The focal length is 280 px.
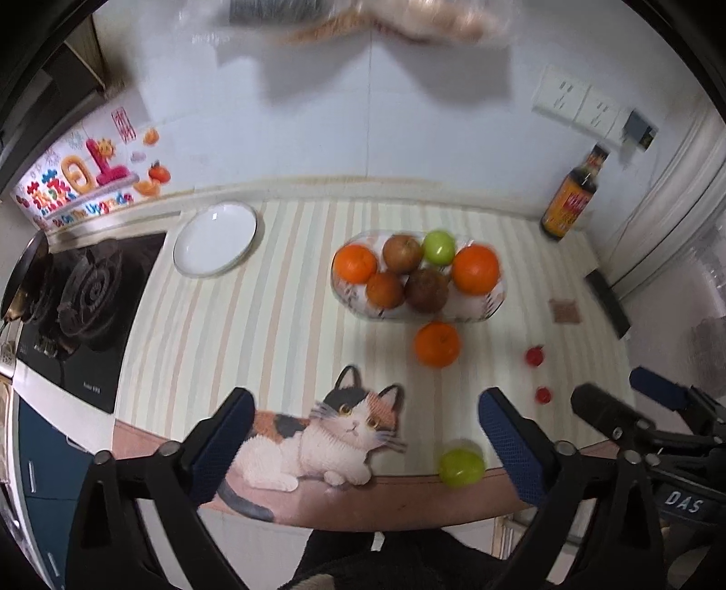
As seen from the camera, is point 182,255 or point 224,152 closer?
point 224,152

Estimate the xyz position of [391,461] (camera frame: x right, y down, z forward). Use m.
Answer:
(0.034, 0.198, 0.320)

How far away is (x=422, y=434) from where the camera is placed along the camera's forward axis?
33.7 cm

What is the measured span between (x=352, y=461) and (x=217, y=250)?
0.418m

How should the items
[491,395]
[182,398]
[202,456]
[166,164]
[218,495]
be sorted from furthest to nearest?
[166,164] → [182,398] → [218,495] → [491,395] → [202,456]

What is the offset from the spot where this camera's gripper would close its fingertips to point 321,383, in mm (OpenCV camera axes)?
(-59, 66, 235)

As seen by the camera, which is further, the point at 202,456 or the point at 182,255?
the point at 182,255

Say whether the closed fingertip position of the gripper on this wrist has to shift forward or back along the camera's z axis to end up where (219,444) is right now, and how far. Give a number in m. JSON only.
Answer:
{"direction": "back", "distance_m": 0.055}

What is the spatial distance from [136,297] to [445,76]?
0.663 meters

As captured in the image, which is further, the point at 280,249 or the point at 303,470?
the point at 280,249

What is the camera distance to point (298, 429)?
336 millimetres

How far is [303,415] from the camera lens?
34.5 cm

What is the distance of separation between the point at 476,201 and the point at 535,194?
0.462ft

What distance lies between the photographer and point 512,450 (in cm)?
7.6

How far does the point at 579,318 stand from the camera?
1.367ft

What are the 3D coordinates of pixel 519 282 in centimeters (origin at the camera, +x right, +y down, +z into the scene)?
(27.7, -4.6, 44.5)

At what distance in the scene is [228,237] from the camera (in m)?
0.465

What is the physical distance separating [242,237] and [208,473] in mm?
468

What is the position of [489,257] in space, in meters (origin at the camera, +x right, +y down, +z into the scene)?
(0.181, -0.075, 0.372)

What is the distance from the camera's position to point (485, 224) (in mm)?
503

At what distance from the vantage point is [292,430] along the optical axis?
13.18 inches

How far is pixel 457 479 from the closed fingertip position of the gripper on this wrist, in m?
0.245

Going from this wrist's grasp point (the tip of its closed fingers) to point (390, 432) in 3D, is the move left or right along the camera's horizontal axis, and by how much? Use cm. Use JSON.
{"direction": "right", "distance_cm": 3.3}

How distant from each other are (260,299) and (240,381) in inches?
5.21

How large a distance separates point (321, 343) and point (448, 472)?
9.60 inches

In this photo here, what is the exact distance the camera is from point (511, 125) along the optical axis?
343 millimetres

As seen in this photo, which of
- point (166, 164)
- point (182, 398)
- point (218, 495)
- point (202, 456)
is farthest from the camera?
point (166, 164)
